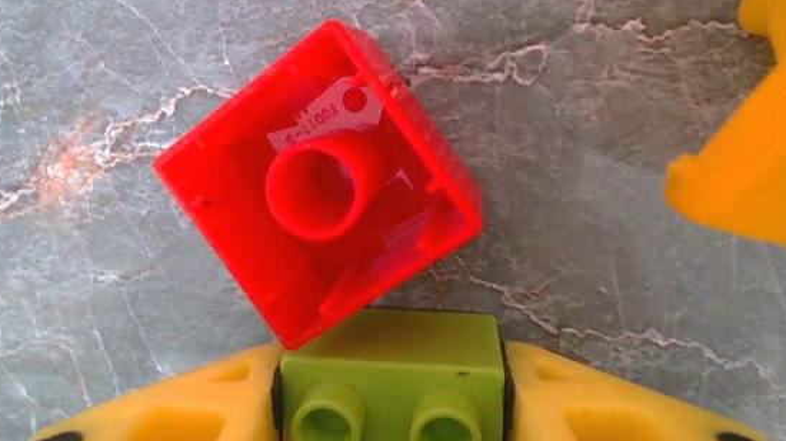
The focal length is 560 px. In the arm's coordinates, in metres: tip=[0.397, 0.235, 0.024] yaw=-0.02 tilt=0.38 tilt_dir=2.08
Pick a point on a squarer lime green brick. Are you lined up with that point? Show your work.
Squarer lime green brick: pixel (395, 396)
Spot straight below the gripper: (398, 372)
Error right in the image ≈ 0.002 m
Error up in the image ≈ 0.005 m (measured parallel to the ground, though from here the point appears below the landing spot)
Image right, in the arm's axes = (cos(yaw), sin(yaw)) = (cos(-0.02), sin(-0.02)) = (1.000, -0.020)
Image up, in the arm's axes = (-sin(yaw), cos(yaw)) = (0.020, 1.000)
Move = error right × image right + error up × image up = 0.002 × (1.000, -0.020) + 0.005 × (0.020, 1.000) = (0.002, 0.005) m
New position = tip + move = (0.397, 0.235) + (0.002, 0.005) = (0.399, 0.240) m
Distance to move = √(0.002² + 0.005²) = 0.005 m
Lined up (within 0.02 m)? 0.005 < 0.02, so yes
